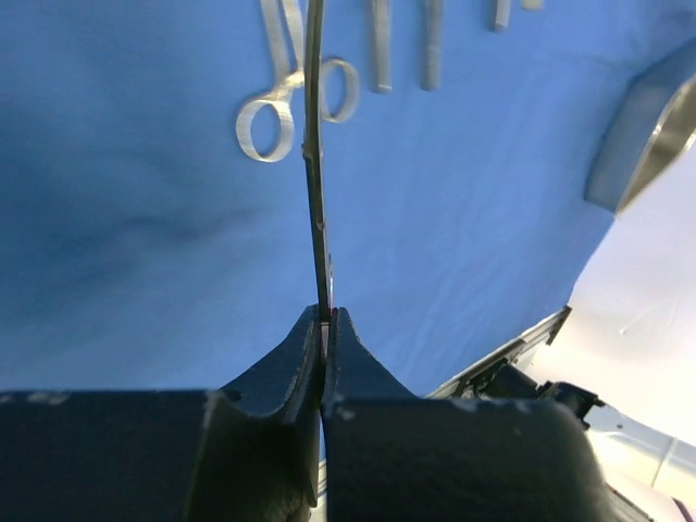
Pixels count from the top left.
<question>How far apart are the surface at (x=143, y=102) and the steel tray located at (x=647, y=131) in real space, point to point?</question>
<answer>47.4 centimeters</answer>
<question>So how far away from us is the steel tray located at (x=647, y=131) in this picture?</question>
<answer>42.1 centimeters</answer>
<question>Is the surface at (x=573, y=248) or is the surface at (x=661, y=256) the farther one from the camera?</question>
<answer>the surface at (x=661, y=256)</answer>
<question>From this vantage point, how far off is the surface at (x=463, y=284)?</question>
<answer>38.3 centimeters</answer>
<question>Which would the camera see as farther away: the surface at (x=511, y=330) or the surface at (x=282, y=160)?</question>
<answer>the surface at (x=511, y=330)</answer>
<question>Depth of the surface at (x=143, y=102) from the viewer?</question>
<answer>12.8 centimeters</answer>
<question>Along the viewing direction, how far away is the surface at (x=223, y=146)?</question>
<answer>15.4 centimeters</answer>
